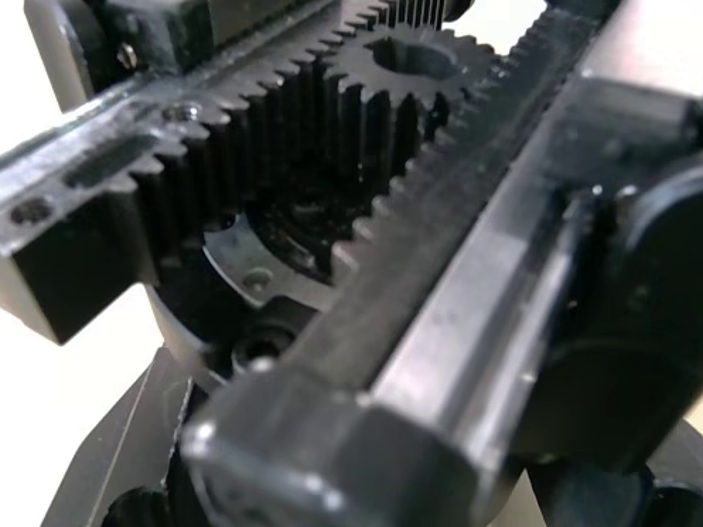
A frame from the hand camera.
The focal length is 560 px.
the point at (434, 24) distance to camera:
77 millimeters.
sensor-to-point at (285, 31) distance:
62 millimeters.
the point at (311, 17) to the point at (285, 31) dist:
4 millimeters.
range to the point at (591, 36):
59 millimeters.
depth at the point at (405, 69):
67 millimeters.
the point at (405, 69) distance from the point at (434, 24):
15 millimeters.
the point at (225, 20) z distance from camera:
58 millimeters.
